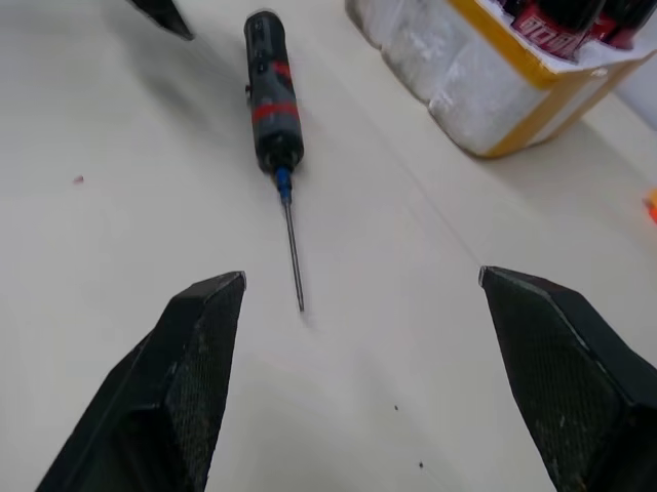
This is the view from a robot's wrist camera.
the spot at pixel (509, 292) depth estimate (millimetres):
89
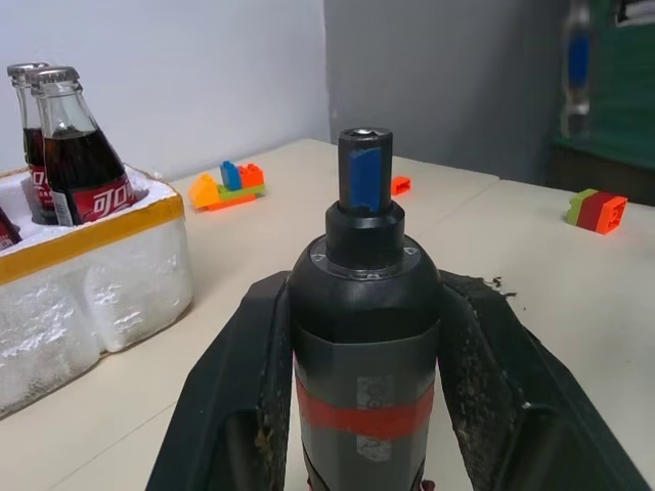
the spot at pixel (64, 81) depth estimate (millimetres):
235
